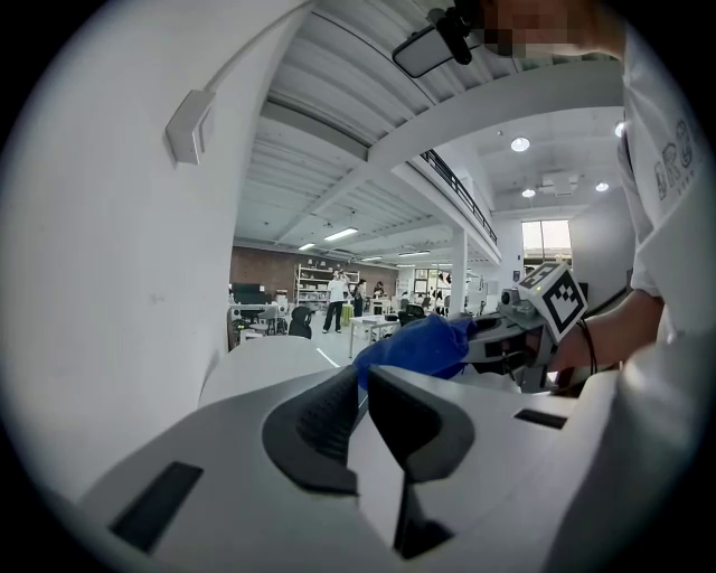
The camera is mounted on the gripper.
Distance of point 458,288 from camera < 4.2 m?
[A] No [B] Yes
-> B
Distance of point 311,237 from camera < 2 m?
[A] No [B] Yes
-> A
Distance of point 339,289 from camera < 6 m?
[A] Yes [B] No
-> A
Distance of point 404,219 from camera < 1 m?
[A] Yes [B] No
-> B
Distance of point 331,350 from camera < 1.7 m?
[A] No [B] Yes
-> A
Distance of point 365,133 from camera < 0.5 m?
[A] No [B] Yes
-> A
